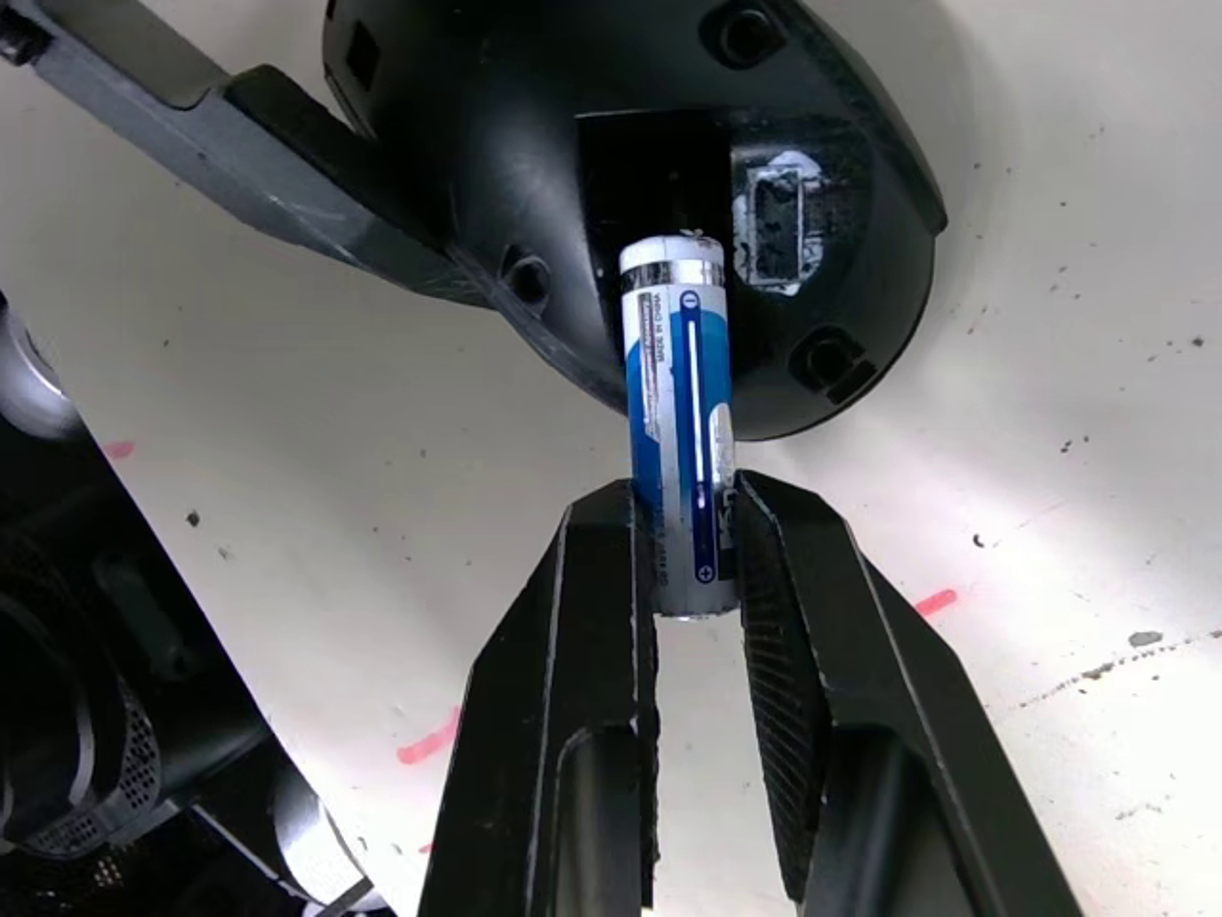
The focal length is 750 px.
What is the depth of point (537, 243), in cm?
9.7
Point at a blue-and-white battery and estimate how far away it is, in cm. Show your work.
Pixel: (673, 276)
Opposite edges: (670, 238), (693, 616)
Apparent size = √((693 - 670)² + (616 - 238)²) = 379 px
True size ≈ 4.6 cm
Depth = focal length × true size / apparent size = 750 × 4.6 / 379 = 9.1 cm
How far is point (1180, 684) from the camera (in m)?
0.115
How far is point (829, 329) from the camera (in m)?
0.098
